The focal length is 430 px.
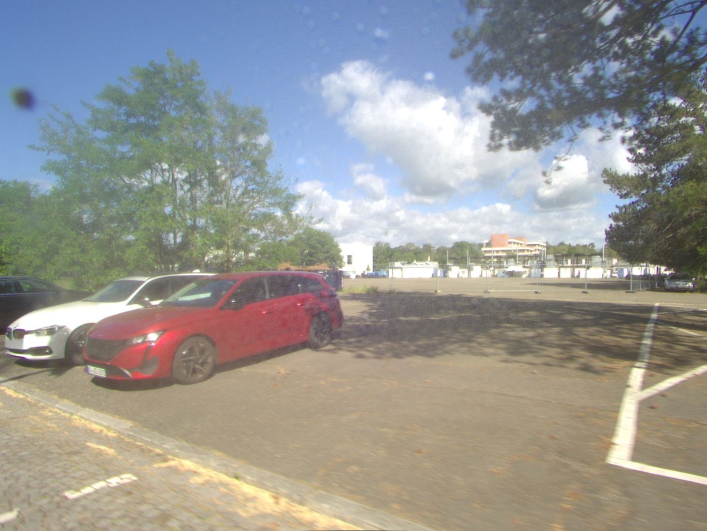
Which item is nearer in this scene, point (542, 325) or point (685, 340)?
point (685, 340)

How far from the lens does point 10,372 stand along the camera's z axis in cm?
704

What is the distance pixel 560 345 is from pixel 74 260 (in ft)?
58.9

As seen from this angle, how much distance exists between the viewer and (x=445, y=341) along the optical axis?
8.62m

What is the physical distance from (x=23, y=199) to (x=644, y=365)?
790 inches

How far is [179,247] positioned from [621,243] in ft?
133

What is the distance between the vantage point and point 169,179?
17.6 meters

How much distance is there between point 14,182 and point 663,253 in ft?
145

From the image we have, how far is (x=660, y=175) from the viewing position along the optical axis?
3919 centimetres

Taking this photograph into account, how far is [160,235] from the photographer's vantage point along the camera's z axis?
63.7ft

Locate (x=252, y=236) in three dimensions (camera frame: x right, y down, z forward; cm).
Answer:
(-497, -139, 2142)

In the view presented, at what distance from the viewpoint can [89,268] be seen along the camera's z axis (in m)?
17.2

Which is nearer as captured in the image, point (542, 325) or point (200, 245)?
point (542, 325)

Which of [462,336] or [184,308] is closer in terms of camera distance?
[184,308]

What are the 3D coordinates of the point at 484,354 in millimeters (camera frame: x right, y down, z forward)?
(2239, 1463, 7433)

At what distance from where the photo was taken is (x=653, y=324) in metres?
10.3

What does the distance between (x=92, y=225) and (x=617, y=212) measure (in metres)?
39.1

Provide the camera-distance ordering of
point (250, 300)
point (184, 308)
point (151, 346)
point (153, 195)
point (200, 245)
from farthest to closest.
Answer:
1. point (200, 245)
2. point (153, 195)
3. point (250, 300)
4. point (184, 308)
5. point (151, 346)

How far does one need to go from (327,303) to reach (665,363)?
5.54 m

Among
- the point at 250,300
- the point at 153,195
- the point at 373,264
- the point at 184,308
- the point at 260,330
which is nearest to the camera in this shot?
the point at 184,308

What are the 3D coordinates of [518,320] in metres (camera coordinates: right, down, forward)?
(4.22, 1.36, 11.14)

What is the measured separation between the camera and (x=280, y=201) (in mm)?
23188

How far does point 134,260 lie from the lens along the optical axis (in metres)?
16.5
